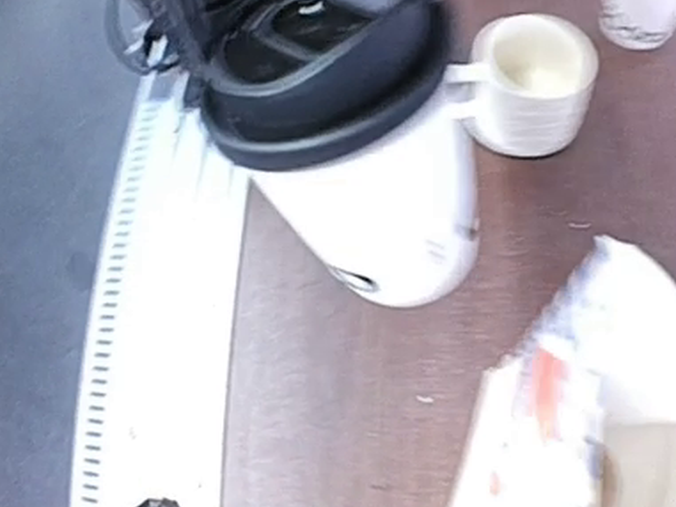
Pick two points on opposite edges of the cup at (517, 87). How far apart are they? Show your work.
Actual size ~ 12.7 cm
Edges: (496, 152), (542, 14)
Apparent size = sqrt((542 - 496)**2 + (152 - 14)**2) = 145 px
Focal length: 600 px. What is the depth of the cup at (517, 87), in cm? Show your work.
Distance from the camera = focal length * actual size / apparent size = 600 * 12.7 / 145 = 52.6 cm
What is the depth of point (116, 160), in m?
0.52
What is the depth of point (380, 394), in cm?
44.2
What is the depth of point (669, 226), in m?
0.51
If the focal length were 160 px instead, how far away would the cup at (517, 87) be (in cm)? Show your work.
Distance from the camera = focal length * actual size / apparent size = 160 * 12.7 / 145 = 14.0 cm
